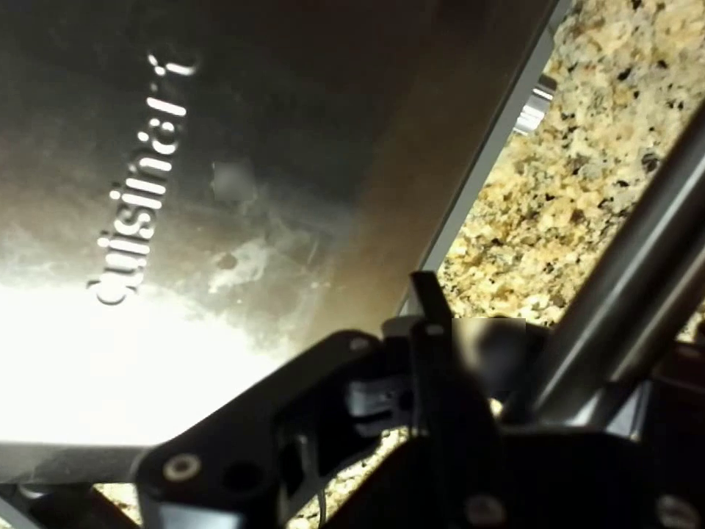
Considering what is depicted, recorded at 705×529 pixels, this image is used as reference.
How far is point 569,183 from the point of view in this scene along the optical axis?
34.9 centimetres

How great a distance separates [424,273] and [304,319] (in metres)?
0.05

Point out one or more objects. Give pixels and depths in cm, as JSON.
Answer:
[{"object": "lid", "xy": [195, 242], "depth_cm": 16.6}]

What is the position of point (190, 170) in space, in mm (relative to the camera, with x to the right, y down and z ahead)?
(-47, -27, 156)

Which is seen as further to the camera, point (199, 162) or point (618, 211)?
point (618, 211)

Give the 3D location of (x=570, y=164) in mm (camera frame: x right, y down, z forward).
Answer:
(139, -64, 344)

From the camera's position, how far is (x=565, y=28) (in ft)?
1.00

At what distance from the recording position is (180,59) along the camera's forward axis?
14.3 cm

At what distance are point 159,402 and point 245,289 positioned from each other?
51mm

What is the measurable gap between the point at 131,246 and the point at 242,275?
35mm

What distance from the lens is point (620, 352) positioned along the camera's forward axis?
0.345 ft

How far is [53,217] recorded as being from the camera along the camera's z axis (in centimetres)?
15.1

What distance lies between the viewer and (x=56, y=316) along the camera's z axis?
0.16 meters

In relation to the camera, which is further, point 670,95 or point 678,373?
point 670,95

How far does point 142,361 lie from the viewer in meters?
0.18

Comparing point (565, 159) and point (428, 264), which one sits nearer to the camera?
point (428, 264)

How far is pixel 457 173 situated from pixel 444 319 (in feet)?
0.23

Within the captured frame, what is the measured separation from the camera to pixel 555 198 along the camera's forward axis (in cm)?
35.4
